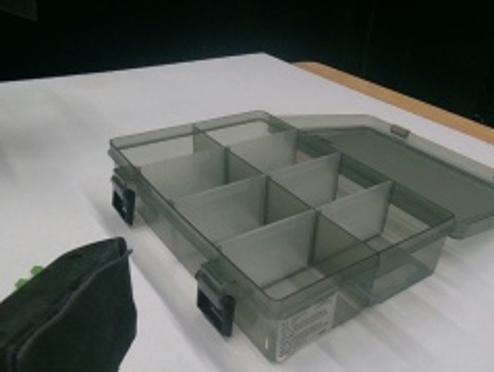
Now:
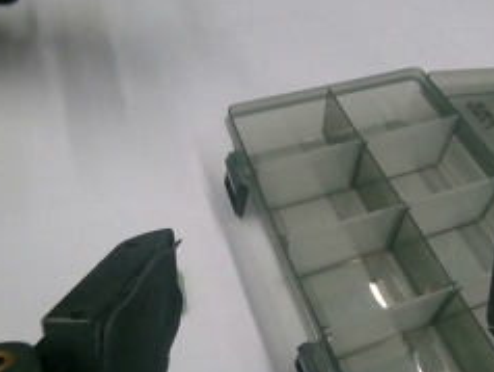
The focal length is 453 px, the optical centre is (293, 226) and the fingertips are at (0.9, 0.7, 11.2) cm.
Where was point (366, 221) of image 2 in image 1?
[238, 192]
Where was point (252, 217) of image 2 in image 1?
[140, 222]
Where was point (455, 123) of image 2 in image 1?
[296, 133]
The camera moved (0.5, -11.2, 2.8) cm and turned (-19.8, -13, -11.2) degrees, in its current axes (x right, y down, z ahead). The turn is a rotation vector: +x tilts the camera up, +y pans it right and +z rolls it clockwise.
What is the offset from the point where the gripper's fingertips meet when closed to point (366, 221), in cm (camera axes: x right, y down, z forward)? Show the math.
Match in image 1: (238, 192)
Lens distortion: small
With the camera's turn undone = (238, 192) rotated by (19.8, 13, 11.2) degrees = (366, 23)
Shift in y = 23 - 221 = -198 px
Pixels from centre = 23 - 226 = -203 px
Depth = (focal length * move down - pixels from centre * move ahead) / shift = (453 * (-11.2) - (-203) * 2.8) / (-198) = (-5073.6 - (-568.4)) / (-198) = -4505.2 / (-198) = 22.8 cm
Right of the camera = (x - centre x) * depth / focal length = (366 - 293) * 22.8 / 453 = 3.7 cm
Down from the camera = (y - centre y) * depth / focal length = (221 - 226) * 22.8 / 453 = -0.3 cm
Offset = (right, down, depth) - fingertips = (3.7, -0.3, 22.8) - (0.9, 0.7, 11.2) = (2.8, -1.0, 11.6) cm
Would closing now pinch that exact spot? no
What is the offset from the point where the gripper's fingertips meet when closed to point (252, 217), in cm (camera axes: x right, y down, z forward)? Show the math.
Match in image 1: (140, 222)
Lens distortion: small
With the camera's turn undone = (140, 222) rotated by (19.8, 13, 11.2) degrees = (261, 42)
Shift in y = 42 - 217 = -175 px
Pixels from centre = 42 - 226 = -184 px
Depth = (focal length * move down - pixels from centre * move ahead) / shift = (453 * (-11.2) - (-184) * 2.8) / (-175) = (-5073.6 - (-515.2)) / (-175) = -4558.4 / (-175) = 26.0 cm
Right of the camera = (x - centre x) * depth / focal length = (252 - 293) * 26.0 / 453 = -2.4 cm
Down from the camera = (y - centre y) * depth / focal length = (217 - 226) * 26.0 / 453 = -0.5 cm
Offset = (right, down, depth) - fingertips = (-2.4, -0.5, 26.0) - (0.9, 0.7, 11.2) = (-3.3, -1.2, 14.8) cm
Would closing now pinch that exact spot? no
